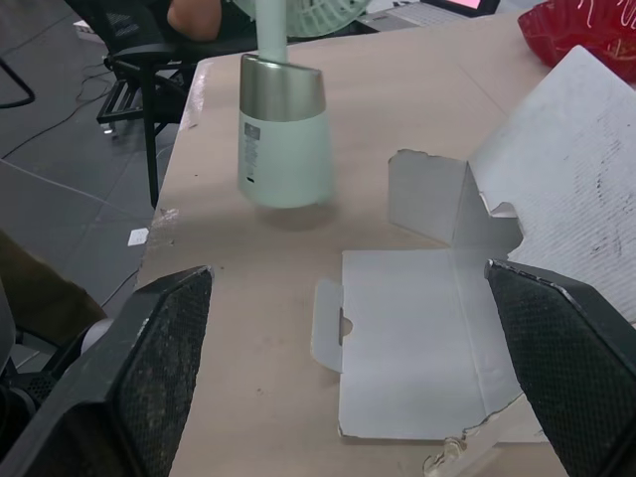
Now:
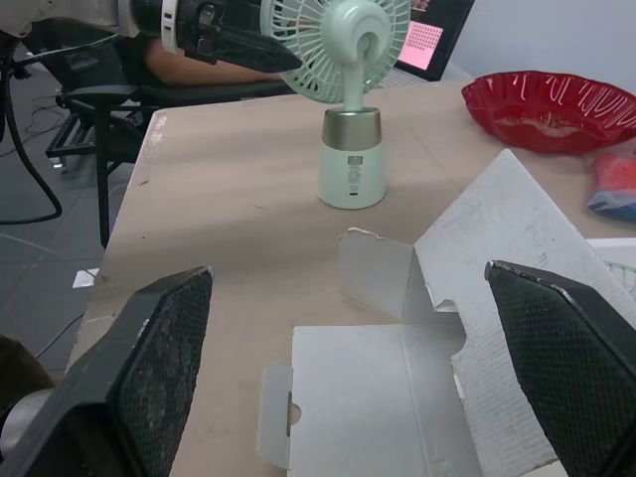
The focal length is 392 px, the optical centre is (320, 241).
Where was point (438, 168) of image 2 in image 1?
[490, 102]
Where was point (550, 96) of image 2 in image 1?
[620, 21]
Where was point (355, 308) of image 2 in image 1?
[404, 234]
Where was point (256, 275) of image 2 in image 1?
[305, 207]
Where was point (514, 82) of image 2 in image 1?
[579, 6]
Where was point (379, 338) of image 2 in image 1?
[428, 260]
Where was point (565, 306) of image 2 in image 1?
on the gripper
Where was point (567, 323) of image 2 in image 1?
on the gripper
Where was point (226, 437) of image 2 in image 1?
[281, 346]
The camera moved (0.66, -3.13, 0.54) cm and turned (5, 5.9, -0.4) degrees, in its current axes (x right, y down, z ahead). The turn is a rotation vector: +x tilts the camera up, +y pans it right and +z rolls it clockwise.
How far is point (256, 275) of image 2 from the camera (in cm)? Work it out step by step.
Same point in image 1: (305, 207)
Lens distortion: small
Without the rotation = (305, 207) rotated by (-5, -5.9, 0.4) degrees = (264, 241)
Shift in y = 241 - 275 = -34 px
Pixels from centre = 241 - 241 = 0 px
Depth = (focal length * move down - pixels from centre * move ahead) / shift = (392 * (-3.13) - 0 * 0.54) / (-34) = (-1226.96 - 0) / (-34) = -1226.96 / (-34) = 36.1 cm
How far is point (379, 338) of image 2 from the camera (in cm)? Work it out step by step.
Same point in image 1: (428, 260)
Lens distortion: small
Without the rotation = (428, 260) rotated by (-5, -5.9, 0.4) degrees = (386, 294)
Shift in y = 294 - 338 = -44 px
Pixels from centre = 294 - 241 = 53 px
Depth = (focal length * move down - pixels from centre * move ahead) / shift = (392 * (-3.13) - 53 * 0.54) / (-44) = (-1226.96 - 28.62) / (-44) = -1255.58 / (-44) = 28.5 cm
